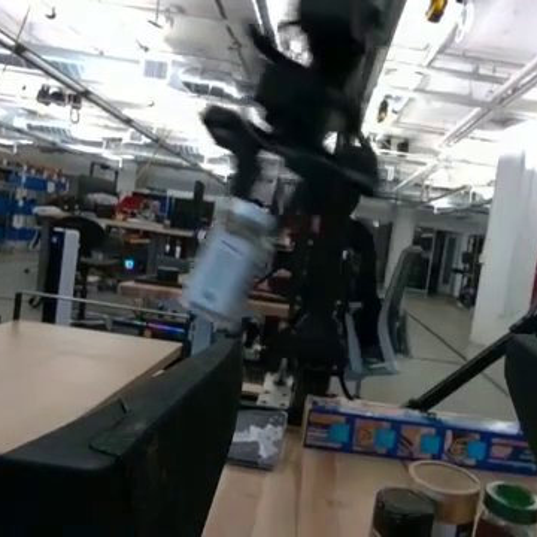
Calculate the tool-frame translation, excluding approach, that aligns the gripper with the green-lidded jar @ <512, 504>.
13.3 cm right and 24.2 cm down
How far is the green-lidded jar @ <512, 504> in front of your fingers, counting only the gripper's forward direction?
19.5 cm
